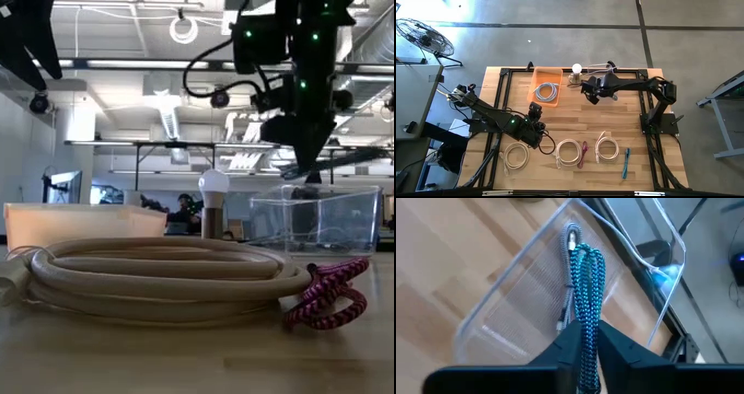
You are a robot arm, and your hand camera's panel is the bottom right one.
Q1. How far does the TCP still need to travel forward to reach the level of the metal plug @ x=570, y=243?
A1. ~16.1 cm

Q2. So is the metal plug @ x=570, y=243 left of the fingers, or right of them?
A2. Left

